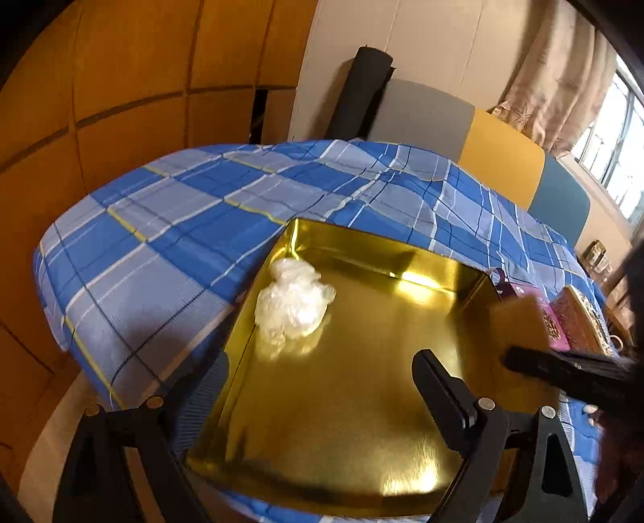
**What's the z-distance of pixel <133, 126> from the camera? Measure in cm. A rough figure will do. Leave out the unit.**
42

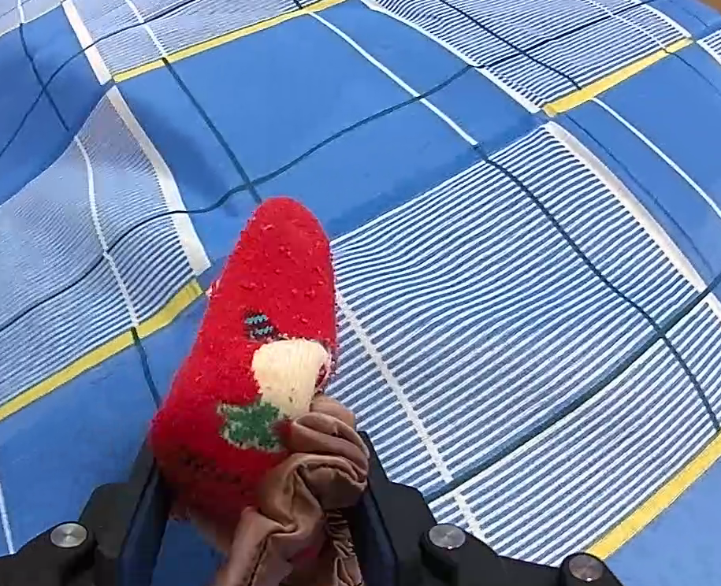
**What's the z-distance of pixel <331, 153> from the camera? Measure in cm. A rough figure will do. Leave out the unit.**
22

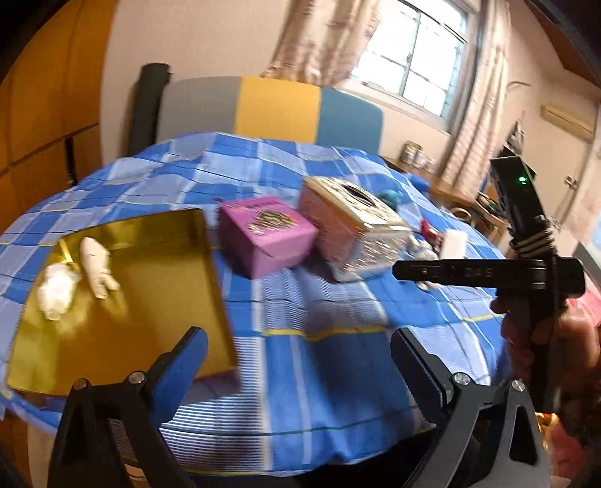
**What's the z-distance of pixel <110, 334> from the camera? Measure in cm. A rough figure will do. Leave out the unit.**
19

